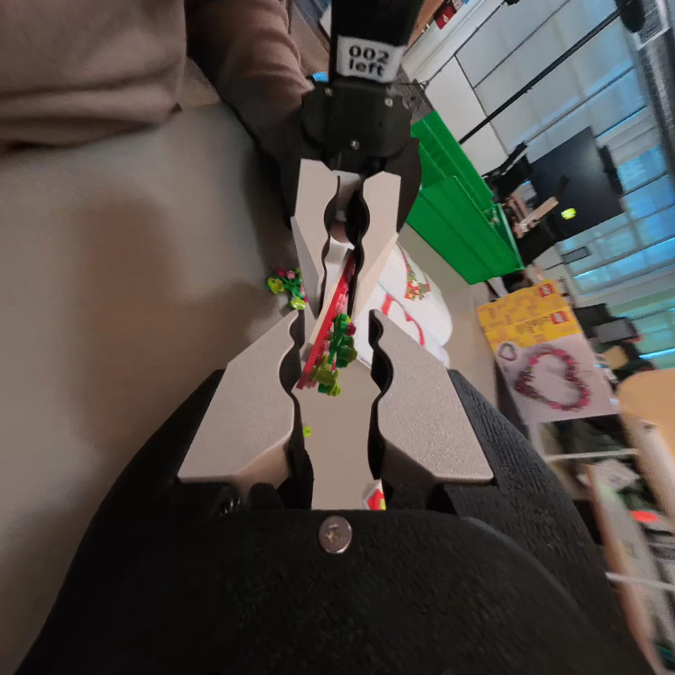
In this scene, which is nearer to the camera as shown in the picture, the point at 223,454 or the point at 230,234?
the point at 223,454

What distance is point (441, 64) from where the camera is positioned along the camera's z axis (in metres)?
4.371

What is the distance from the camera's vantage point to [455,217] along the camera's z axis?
482 millimetres

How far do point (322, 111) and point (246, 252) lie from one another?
0.113 meters

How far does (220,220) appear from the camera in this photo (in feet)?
0.747

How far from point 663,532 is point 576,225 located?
15.036 ft

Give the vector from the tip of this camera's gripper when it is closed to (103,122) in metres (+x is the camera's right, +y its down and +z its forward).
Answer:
(-0.140, -0.115, 0.016)

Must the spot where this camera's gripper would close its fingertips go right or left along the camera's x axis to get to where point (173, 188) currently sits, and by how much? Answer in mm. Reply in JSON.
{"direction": "left", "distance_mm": 120}

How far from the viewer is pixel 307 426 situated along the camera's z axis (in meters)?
0.213

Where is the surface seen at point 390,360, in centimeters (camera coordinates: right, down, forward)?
(1.8, 0.8, 9.9)

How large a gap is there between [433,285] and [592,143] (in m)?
6.086

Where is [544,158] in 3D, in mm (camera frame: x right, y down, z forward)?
(3396, -2951, 4656)

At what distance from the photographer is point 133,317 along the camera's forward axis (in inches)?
6.37

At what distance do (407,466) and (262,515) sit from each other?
0.034m

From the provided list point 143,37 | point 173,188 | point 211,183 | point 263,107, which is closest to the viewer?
point 143,37

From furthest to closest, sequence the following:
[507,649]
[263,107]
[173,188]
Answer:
[263,107] → [173,188] → [507,649]

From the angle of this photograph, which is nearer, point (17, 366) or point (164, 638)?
point (164, 638)

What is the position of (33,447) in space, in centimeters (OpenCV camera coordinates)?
(-12.9, 4.7, 12.0)

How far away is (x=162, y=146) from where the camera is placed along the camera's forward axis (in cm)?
21.4

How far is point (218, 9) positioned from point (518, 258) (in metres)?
0.593

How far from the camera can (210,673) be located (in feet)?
0.121

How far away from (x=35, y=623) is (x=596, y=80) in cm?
744.3

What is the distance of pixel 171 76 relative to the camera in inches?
7.48

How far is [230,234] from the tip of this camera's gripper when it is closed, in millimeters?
134

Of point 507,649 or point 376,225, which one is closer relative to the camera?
point 507,649

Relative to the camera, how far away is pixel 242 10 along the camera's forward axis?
255mm

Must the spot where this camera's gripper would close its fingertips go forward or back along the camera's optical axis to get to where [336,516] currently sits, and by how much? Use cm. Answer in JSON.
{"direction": "back", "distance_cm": 10.1}
